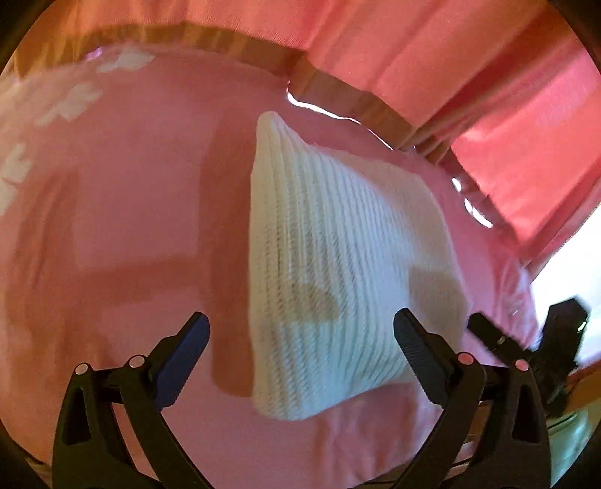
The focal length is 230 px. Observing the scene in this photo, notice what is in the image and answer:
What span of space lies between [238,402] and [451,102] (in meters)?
0.567

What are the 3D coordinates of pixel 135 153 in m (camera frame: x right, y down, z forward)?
(-0.170, -0.096, 0.179)

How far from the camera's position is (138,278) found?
0.469 ft

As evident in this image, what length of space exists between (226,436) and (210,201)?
0.199 m

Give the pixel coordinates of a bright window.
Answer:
(571, 263)

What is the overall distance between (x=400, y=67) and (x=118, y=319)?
1.677 ft

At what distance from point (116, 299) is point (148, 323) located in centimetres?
3.1

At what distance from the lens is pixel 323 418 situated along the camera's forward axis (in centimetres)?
16.0

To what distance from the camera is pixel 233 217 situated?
205 millimetres

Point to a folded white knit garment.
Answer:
[338, 263]

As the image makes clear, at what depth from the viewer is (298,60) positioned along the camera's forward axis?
0.330 m

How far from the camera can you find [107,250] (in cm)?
13.7

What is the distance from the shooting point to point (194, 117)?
0.235 meters

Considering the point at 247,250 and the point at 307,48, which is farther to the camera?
the point at 307,48

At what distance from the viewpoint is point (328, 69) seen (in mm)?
295

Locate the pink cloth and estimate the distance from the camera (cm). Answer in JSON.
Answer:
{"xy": [132, 188], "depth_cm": 16.5}

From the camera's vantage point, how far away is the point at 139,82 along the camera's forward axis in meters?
0.216

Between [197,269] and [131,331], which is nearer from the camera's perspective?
[131,331]

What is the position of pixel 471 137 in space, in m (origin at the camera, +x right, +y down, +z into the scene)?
(0.452, -0.289, 0.439)

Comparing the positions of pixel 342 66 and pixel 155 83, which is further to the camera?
pixel 342 66
